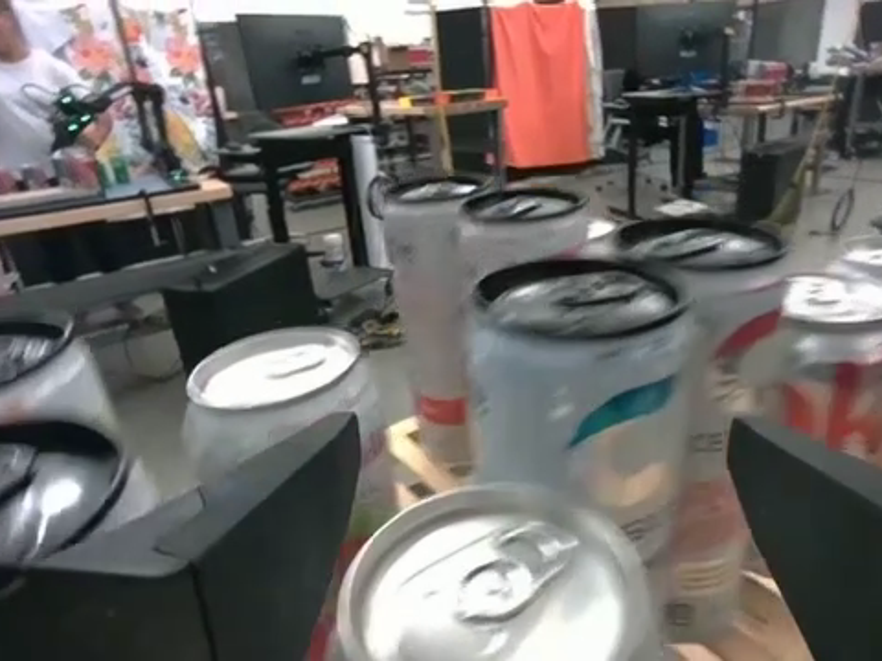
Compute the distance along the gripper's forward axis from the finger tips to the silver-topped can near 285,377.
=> About 8.0 cm
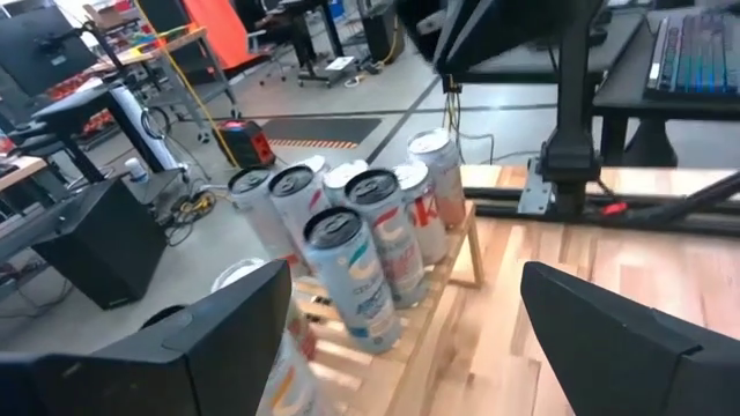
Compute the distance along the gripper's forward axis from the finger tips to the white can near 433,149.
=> About 34.2 cm
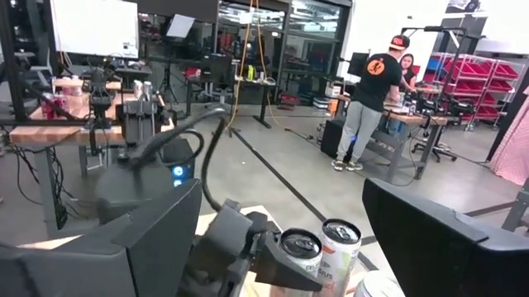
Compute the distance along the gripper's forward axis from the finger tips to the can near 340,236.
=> About 19.9 cm
